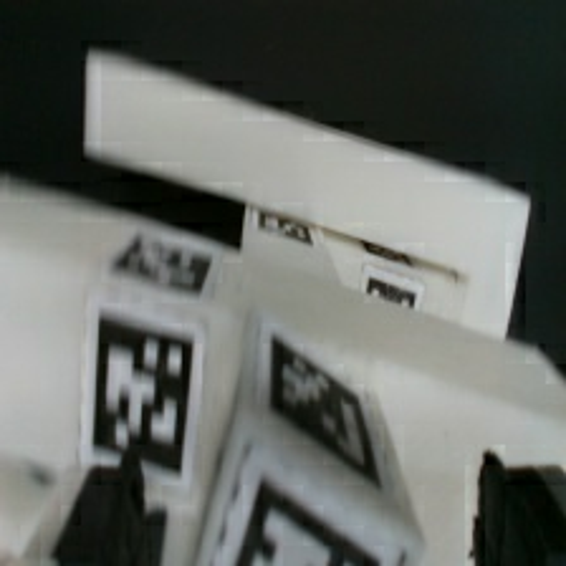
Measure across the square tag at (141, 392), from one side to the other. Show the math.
Actual span: about 2.4 cm
Edge pixels: (87, 387), (198, 398)
Span in the image = sqrt((198 - 87)^2 + (398 - 387)^2) = 112 px
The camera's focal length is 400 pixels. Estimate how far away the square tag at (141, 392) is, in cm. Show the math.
Depth = focal length * actual span / span in the image = 400 * 2.4 / 112 = 8.6 cm
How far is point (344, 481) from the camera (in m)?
0.061
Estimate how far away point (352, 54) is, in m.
0.172
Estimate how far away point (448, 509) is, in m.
0.095
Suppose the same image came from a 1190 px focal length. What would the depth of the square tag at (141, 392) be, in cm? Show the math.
Depth = focal length * actual span / span in the image = 1190 * 2.4 / 112 = 25.5 cm
